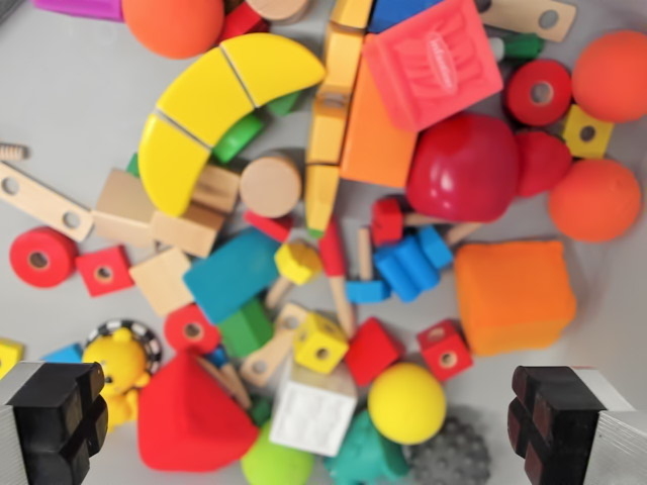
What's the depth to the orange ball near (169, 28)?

roughly 30.4 cm

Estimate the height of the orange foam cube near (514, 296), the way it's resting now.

roughly 5.1 cm

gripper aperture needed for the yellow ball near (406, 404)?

roughly 6.1 cm

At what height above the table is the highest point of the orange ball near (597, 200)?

roughly 5.3 cm

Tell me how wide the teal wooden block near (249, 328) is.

roughly 4.0 cm

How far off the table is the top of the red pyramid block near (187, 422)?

roughly 7.4 cm

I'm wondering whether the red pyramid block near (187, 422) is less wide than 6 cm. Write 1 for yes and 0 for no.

0

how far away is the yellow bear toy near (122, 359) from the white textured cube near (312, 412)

roughly 15.5 cm

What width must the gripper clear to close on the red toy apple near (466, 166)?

roughly 7.0 cm

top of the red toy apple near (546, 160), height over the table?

roughly 4.2 cm

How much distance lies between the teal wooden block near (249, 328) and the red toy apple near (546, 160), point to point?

roughly 24.9 cm

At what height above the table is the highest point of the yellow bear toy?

roughly 3.8 cm

